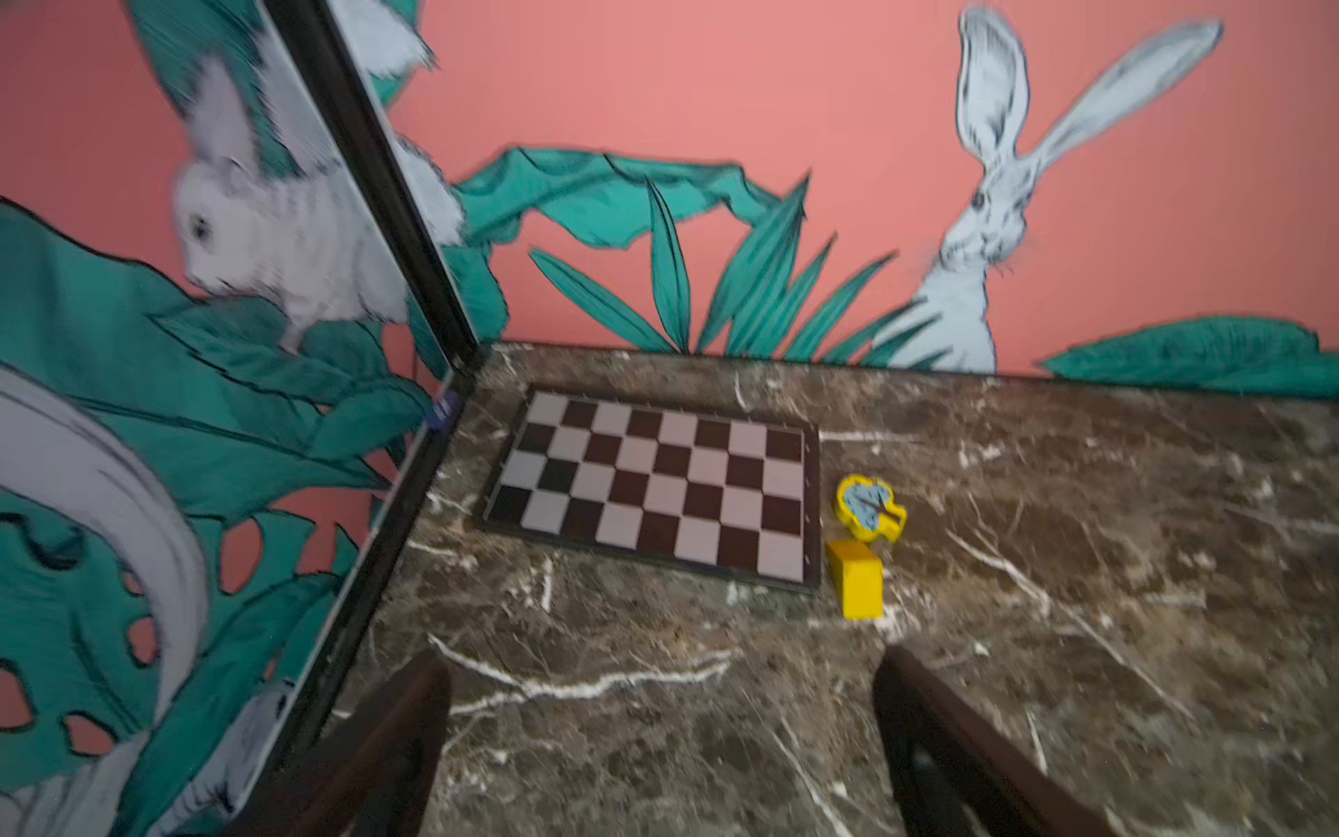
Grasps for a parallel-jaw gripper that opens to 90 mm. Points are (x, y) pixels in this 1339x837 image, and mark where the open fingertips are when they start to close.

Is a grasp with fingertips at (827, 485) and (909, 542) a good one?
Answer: Yes

